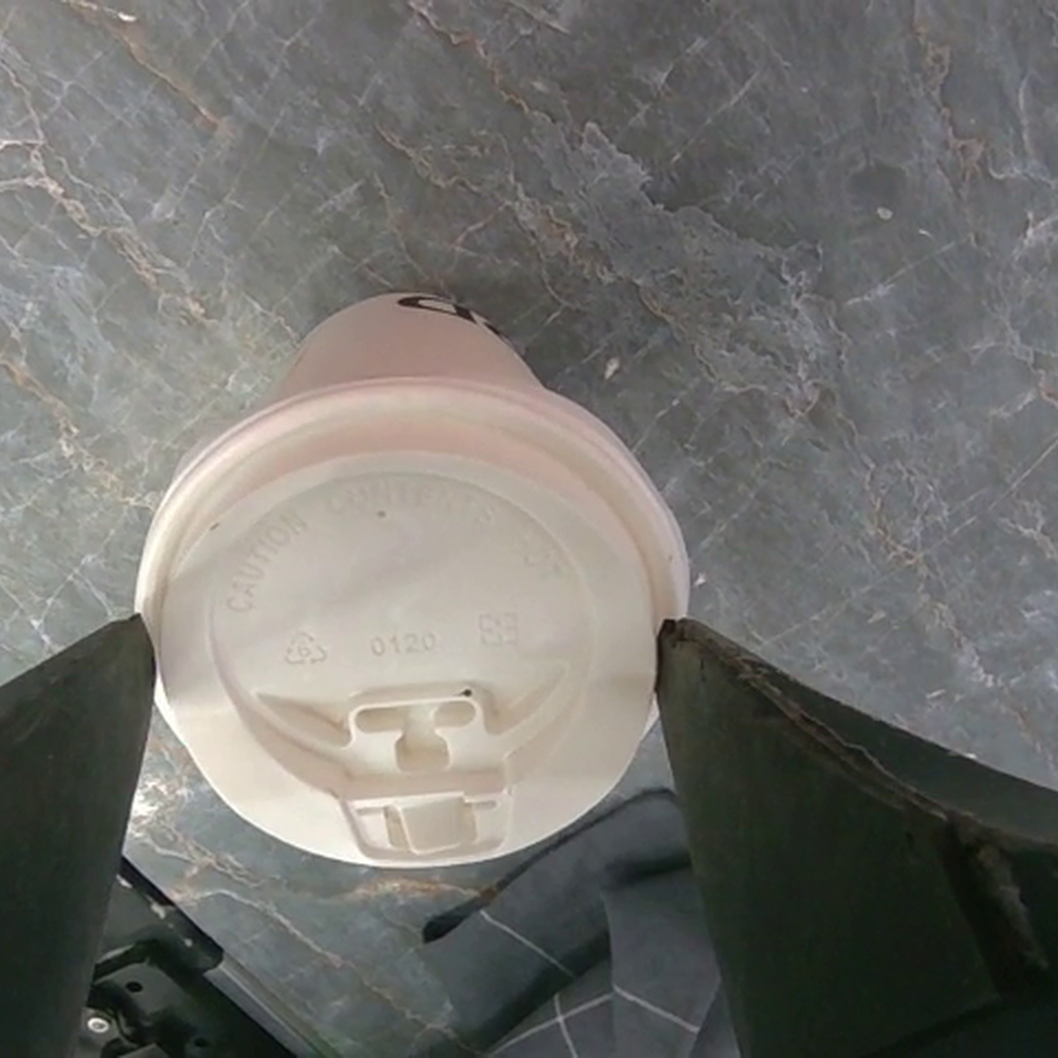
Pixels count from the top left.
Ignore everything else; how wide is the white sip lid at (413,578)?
8.7 cm.

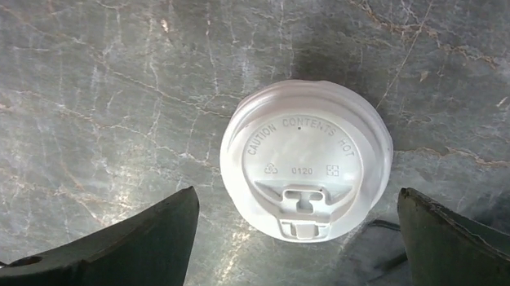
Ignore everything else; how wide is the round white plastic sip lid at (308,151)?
8.8 cm.

